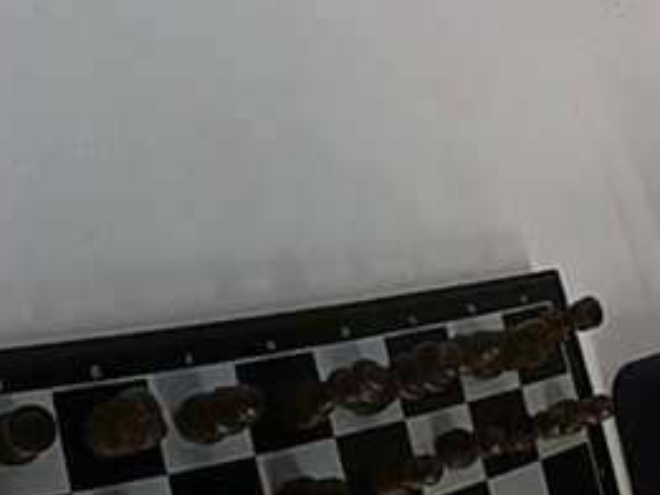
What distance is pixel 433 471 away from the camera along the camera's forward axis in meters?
0.283

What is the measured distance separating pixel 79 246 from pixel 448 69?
0.214 metres

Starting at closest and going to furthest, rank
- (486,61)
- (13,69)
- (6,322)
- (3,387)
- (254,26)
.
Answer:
(3,387), (6,322), (13,69), (254,26), (486,61)

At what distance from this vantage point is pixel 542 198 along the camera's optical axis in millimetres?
421

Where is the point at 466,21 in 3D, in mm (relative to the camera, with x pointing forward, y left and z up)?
(438, -73, 117)

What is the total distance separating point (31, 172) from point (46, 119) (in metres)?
0.022

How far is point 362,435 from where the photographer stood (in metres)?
0.303

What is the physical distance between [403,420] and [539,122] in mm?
199

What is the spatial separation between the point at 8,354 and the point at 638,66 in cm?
42.4

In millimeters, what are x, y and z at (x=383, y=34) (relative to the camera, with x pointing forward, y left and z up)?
(402, -26, 101)

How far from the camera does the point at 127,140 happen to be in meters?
0.311

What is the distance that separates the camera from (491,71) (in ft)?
1.424

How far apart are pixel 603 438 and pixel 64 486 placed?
9.38 inches

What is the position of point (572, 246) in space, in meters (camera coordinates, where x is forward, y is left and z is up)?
(0.421, -0.122, 0.000)

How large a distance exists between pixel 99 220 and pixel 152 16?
95 mm

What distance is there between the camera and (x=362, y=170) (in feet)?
1.200

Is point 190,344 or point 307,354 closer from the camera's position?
point 190,344

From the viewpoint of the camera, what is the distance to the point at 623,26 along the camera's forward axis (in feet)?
1.718

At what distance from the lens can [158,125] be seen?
32.0 cm

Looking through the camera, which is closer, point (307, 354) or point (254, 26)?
point (307, 354)

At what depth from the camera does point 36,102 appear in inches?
11.67

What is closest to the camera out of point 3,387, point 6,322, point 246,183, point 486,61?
point 3,387

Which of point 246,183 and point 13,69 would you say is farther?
point 246,183
